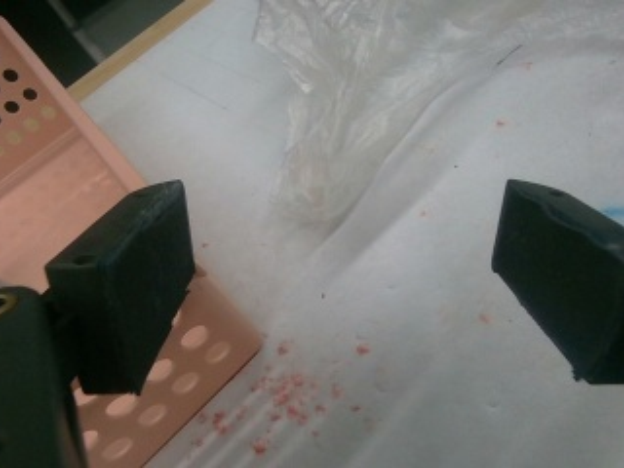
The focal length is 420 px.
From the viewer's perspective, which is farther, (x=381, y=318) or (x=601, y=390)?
(x=381, y=318)

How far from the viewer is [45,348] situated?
0.06 metres

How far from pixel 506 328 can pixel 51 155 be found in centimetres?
32.5

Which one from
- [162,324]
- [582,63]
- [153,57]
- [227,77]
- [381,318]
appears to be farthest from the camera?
[153,57]

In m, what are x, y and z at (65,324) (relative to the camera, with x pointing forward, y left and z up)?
(0.071, 0.041, -0.015)

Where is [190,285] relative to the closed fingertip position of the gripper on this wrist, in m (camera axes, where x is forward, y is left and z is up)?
(0.008, 0.040, -0.018)

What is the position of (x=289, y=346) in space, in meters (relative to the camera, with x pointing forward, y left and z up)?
(0.168, 0.009, -0.045)

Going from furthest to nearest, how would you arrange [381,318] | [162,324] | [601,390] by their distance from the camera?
[381,318] → [601,390] → [162,324]

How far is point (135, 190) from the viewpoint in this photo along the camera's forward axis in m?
0.10

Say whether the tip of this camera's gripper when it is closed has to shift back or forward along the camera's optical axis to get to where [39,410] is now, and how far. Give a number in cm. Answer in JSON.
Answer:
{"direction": "back", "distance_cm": 5.6}

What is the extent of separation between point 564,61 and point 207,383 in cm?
22.2

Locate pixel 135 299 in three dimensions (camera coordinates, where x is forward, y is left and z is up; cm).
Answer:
(8.0, 3.3, -1.2)

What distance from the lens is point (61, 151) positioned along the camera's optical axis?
12.45 inches

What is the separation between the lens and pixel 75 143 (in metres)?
0.32

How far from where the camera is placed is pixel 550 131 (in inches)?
7.28

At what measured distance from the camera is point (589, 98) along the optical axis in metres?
0.19

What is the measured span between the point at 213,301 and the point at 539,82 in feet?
0.60

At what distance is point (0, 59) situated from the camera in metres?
0.28

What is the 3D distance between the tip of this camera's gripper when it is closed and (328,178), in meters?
0.11

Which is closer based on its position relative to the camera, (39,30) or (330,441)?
(330,441)

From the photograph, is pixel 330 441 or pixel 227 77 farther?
pixel 227 77

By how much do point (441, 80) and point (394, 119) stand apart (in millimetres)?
36

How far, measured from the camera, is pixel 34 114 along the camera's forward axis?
0.31m

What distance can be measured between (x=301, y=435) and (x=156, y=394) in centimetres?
5.1

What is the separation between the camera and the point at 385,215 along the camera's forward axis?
0.19 metres

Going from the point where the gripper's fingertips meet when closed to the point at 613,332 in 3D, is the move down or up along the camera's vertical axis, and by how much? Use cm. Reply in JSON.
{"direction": "down", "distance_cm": 2.1}

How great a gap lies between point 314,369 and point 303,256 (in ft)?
0.17
